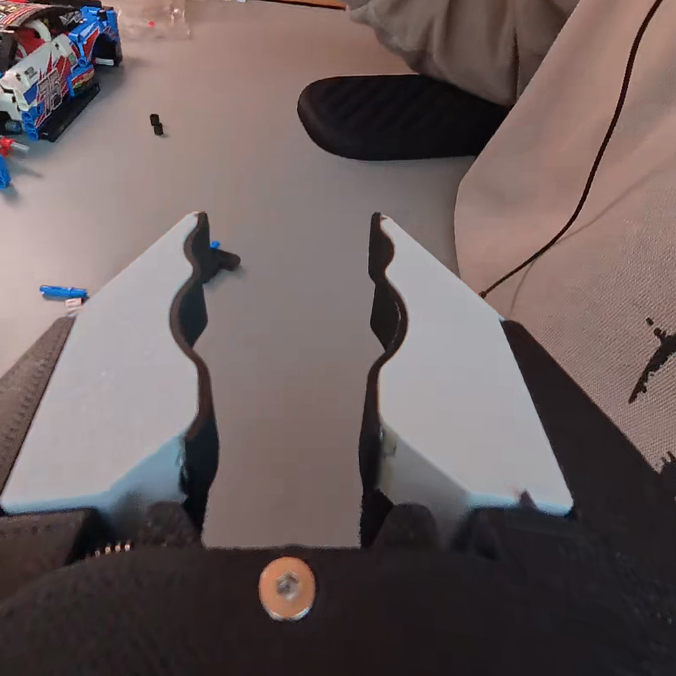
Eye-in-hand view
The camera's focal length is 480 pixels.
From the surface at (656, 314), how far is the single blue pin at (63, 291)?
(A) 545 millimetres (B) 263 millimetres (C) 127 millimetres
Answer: (B) 263 millimetres
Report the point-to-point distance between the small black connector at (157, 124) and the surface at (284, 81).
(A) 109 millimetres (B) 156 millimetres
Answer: (B) 156 millimetres
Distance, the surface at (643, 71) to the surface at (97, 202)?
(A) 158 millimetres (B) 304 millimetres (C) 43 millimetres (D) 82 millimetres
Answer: (B) 304 millimetres
